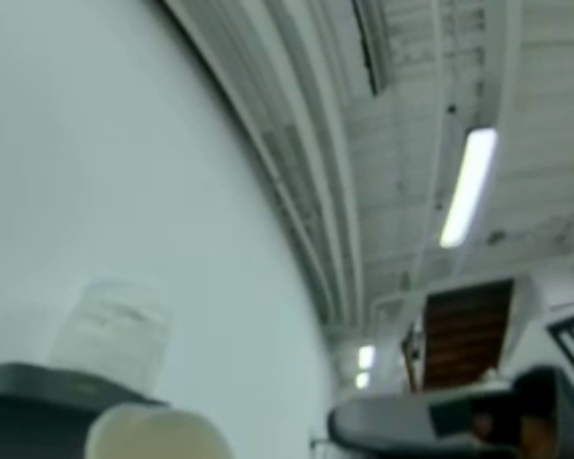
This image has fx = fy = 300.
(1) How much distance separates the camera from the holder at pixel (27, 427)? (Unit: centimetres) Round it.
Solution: Approx. 15 cm.
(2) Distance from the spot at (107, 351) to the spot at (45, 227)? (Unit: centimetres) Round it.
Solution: Approx. 18 cm.
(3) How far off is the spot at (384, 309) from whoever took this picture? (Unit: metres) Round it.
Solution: Approx. 4.14 m.
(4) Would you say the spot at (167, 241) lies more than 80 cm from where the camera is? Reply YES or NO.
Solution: NO.
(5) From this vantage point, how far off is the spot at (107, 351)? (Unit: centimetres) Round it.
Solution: Approx. 19 cm.
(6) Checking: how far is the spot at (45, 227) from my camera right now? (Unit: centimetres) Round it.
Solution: Approx. 27 cm.
